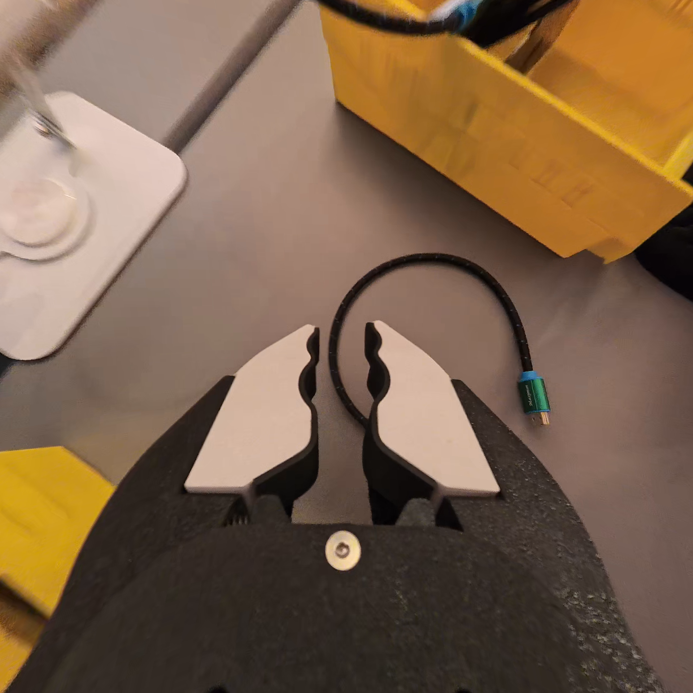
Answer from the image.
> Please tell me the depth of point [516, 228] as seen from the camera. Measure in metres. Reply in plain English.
The camera sees point [516, 228] at a depth of 0.265 m.
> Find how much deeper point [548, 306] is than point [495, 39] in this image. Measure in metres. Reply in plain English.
Seen from the camera, point [548, 306] lies further off than point [495, 39] by about 0.055 m.
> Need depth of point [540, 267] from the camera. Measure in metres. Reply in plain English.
From where the picture was taken, point [540, 267] is about 0.259 m away.
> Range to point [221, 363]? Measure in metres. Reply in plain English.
Point [221, 363] appears at a camera distance of 0.247 m.
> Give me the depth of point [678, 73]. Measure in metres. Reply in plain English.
Along the camera's viewing axis, point [678, 73] is 0.257 m out.
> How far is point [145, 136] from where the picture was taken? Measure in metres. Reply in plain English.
The range from the camera to point [145, 136] is 0.274 m.
